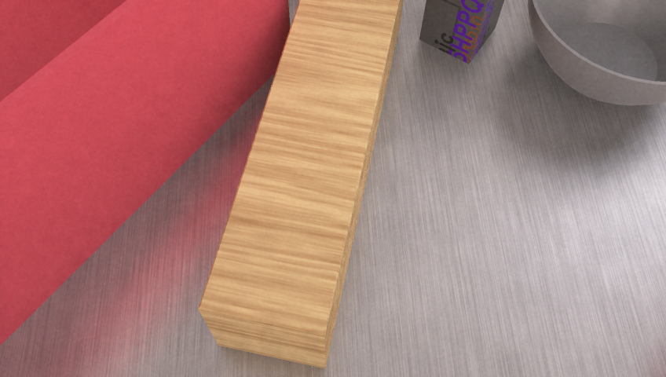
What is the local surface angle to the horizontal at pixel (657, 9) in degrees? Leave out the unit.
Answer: 53
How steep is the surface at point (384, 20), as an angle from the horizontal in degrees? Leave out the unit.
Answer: 0
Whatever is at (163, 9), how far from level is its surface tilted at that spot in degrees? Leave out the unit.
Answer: 90
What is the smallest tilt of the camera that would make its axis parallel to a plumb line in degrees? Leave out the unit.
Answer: 29
